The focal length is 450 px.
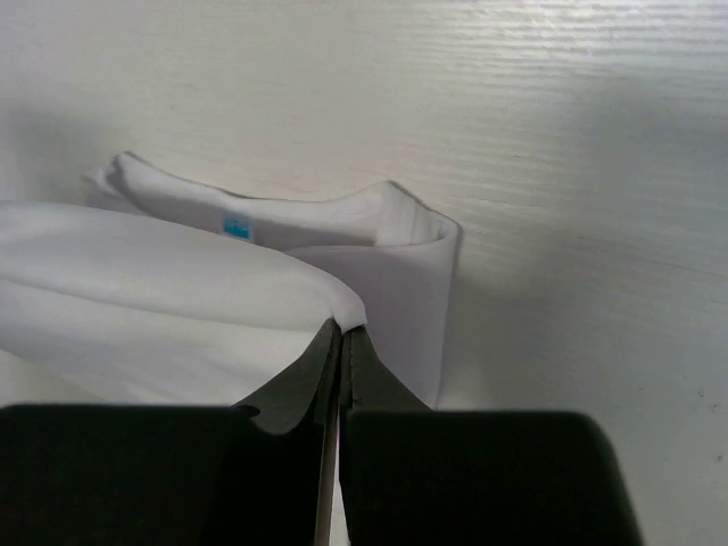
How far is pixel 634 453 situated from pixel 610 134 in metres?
0.13

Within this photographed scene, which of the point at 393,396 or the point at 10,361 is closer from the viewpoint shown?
the point at 393,396

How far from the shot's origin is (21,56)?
268 millimetres

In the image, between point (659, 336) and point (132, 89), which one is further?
point (132, 89)

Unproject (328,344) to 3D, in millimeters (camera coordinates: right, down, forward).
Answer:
(-9, 17, 116)

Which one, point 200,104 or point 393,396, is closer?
point 393,396

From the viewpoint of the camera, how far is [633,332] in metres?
0.17

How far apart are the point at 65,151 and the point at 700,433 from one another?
368mm

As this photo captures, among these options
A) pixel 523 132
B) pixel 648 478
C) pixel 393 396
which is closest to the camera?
pixel 393 396

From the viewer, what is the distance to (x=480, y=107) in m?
0.16

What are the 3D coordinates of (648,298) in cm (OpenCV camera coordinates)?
(10.2, 0.7, 15.8)

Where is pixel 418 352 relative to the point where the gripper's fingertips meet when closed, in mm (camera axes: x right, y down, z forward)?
(32, 18, 63)

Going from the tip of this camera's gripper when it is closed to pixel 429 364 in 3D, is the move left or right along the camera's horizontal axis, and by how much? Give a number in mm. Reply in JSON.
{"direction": "right", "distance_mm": 37}

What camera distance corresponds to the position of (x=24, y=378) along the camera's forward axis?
463 millimetres

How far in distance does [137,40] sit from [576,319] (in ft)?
0.80

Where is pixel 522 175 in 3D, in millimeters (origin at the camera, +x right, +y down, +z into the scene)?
(58, -38, 163)

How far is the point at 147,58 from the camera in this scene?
0.22 metres

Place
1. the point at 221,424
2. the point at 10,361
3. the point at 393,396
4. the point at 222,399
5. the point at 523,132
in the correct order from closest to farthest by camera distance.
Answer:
the point at 221,424, the point at 393,396, the point at 523,132, the point at 222,399, the point at 10,361

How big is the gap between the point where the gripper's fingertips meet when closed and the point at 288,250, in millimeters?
90

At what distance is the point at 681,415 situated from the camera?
16.8 centimetres

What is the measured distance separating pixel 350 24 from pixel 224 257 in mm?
107

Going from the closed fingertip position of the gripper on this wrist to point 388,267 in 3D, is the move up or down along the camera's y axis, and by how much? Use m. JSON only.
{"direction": "up", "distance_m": 0.022}

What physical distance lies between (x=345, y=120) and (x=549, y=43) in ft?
0.27

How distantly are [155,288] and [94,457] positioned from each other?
0.19 meters

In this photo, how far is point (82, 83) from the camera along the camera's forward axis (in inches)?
9.92

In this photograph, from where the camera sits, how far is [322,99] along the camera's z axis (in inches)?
7.39

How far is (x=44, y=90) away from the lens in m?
0.27
